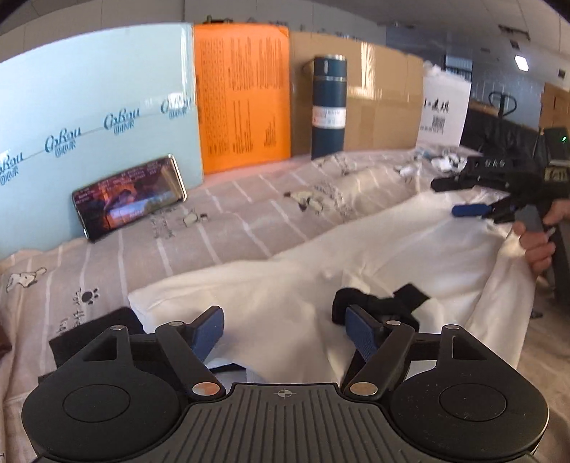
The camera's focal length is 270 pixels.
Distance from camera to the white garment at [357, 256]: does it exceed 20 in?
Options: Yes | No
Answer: No
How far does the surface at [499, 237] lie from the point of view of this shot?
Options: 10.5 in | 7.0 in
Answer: 10.5 in
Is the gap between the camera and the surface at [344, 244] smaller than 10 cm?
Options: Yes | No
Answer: No
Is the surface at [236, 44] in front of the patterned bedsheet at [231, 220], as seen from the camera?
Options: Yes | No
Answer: No
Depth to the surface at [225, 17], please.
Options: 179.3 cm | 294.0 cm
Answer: 294.0 cm
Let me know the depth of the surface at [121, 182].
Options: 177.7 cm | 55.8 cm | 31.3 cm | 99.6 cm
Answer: 31.3 cm
